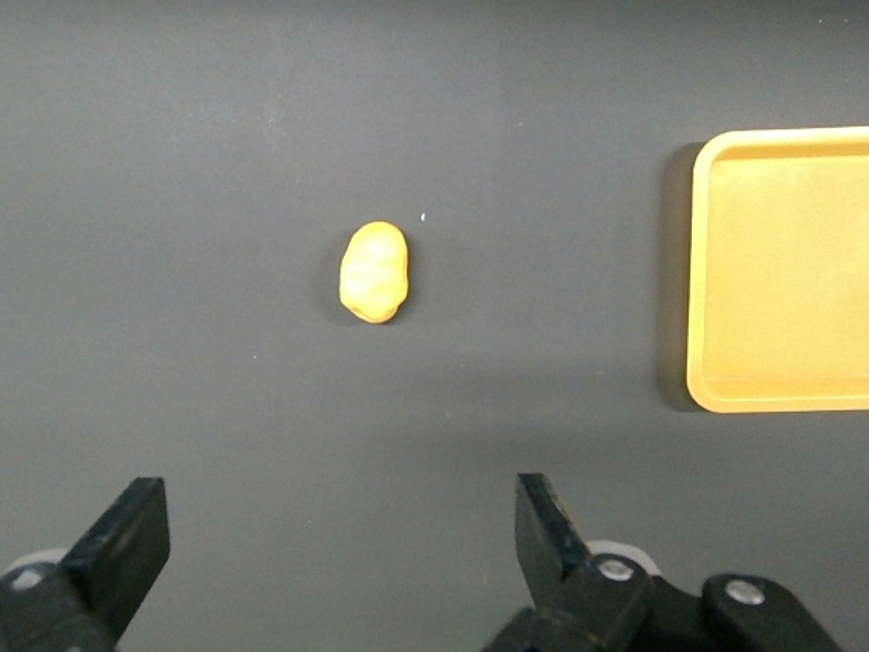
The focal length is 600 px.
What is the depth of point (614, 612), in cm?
9.3
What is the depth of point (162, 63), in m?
0.569
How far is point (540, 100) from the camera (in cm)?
56.3
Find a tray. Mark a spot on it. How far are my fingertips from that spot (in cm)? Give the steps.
Where the fingertips would meet: at (343, 514), depth ≈ 16.4 cm
Tray: at (778, 316), depth ≈ 57.8 cm
Ahead = object depth - fingertip depth = 57.8 - 16.4 = 41.4 cm
Right of the fingertips ≈ 39.9 cm
Down from the fingertips ≈ -3.5 cm
Distance = sqrt(ahead^2 + right^2 + down^2) = sqrt(41.4^2 + 39.9^2 + (-3.5)^2) = 57.6 cm
